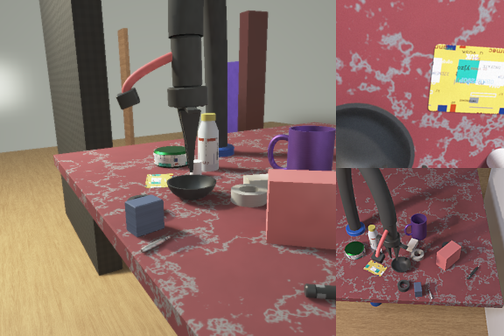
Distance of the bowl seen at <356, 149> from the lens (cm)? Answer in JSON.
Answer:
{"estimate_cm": 16.3}
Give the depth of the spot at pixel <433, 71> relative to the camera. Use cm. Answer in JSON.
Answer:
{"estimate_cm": 15.4}
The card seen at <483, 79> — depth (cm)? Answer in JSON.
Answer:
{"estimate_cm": 16.1}
